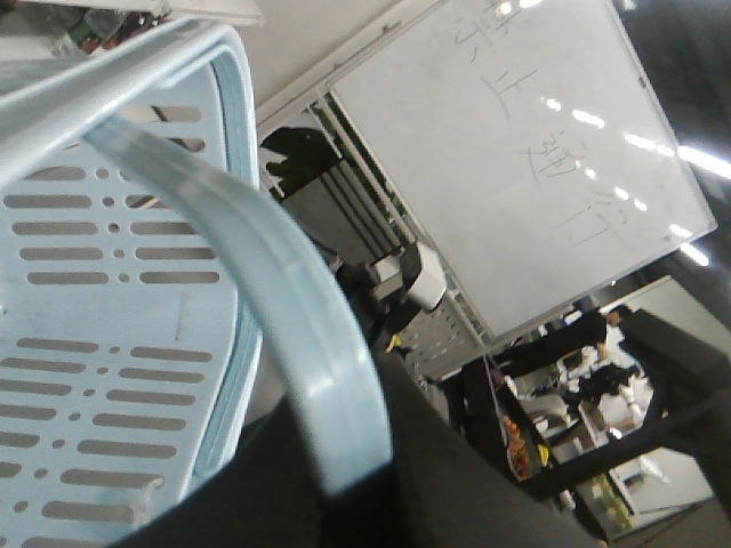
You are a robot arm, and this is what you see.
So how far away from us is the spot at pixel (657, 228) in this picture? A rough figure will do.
About 192 cm from the camera.

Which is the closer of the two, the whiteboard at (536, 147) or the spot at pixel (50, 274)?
The spot at pixel (50, 274) is closer.

